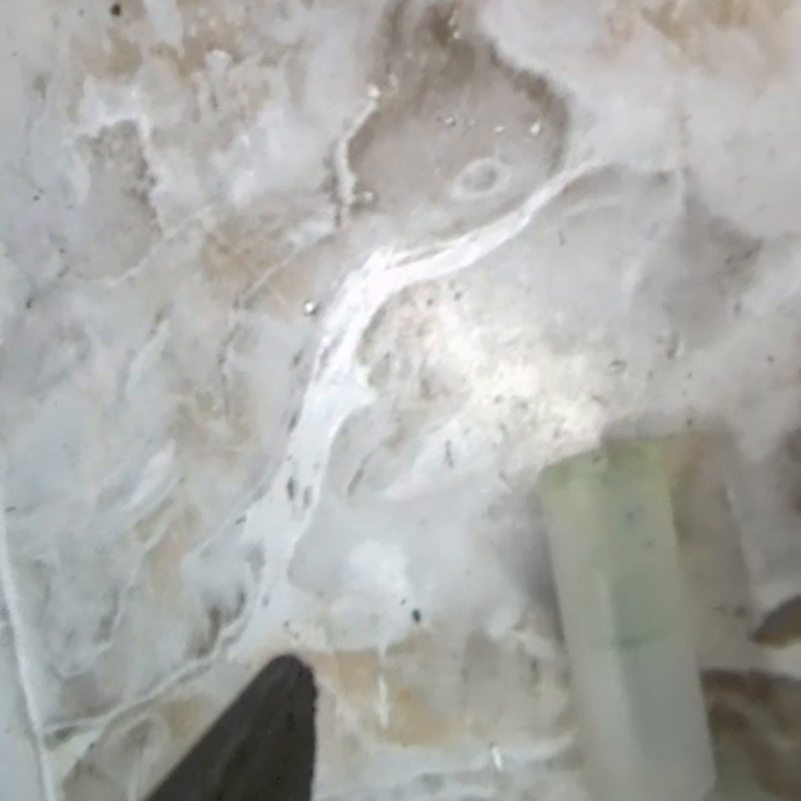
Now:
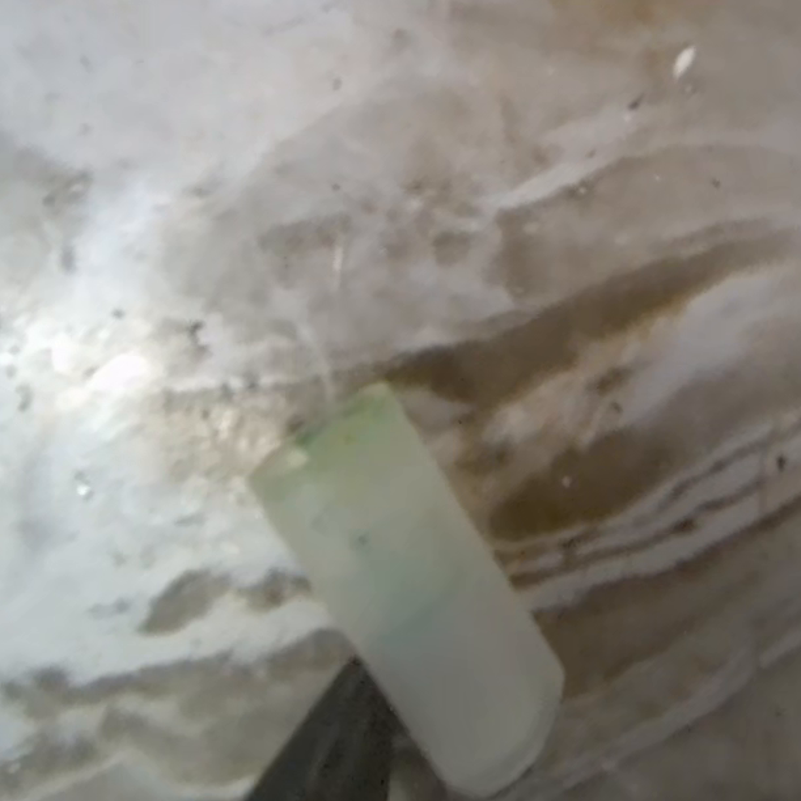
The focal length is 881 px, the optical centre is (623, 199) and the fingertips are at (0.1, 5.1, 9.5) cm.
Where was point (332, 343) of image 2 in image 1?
out of view
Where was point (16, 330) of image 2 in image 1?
[693, 360]
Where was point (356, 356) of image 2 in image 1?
out of view
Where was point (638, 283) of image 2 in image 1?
out of view
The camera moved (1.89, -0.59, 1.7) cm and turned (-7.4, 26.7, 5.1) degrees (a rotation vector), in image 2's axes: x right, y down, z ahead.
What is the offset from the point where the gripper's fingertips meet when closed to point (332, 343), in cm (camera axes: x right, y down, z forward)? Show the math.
Same point in image 1: out of view, so can't triangulate
Depth by eye: about 9.1 cm
Right of the camera = (x - centre x) * depth / focal length = (332 - 623) * 9.1 / 881 = -3.0 cm
Down from the camera = (y - centre y) * depth / focal length = (343 - 199) * 9.1 / 881 = 1.5 cm
From the fingertips = (right, down, depth) - fingertips = (-3.0, 1.5, 9.1) - (0.1, 5.1, 9.5) = (-3.1, -3.6, -0.4) cm
Would the fingertips close on that exact spot? no
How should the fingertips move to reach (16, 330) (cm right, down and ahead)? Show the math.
Same point in image 1: (693, 360)
Lens distortion: small
With the camera's turn undone = (693, 360) rotated by (7.4, -26.7, -5.1) degrees = (277, 262)
Shift in x = 277 - 16 = 261 px
Pixels from centre = 277 - 623 = -346 px
Depth = (focal length * move right - pixels from centre * move ahead) / shift = (881 * 1.89 - (-346) * 1.7) / 261 = (1665.09 - (-588.2)) / 261 = 2253.29 / 261 = 8.6 cm
Right of the camera = (x - centre x) * depth / focal length = (16 - 623) * 8.6 / 881 = -5.9 cm
Down from the camera = (y - centre y) * depth / focal length = (330 - 199) * 8.6 / 881 = 1.3 cm
From the fingertips = (right, down, depth) - fingertips = (-5.9, 1.3, 8.6) - (0.1, 5.1, 9.5) = (-6.0, -3.8, -0.9) cm
Would the fingertips close on that exact spot? no
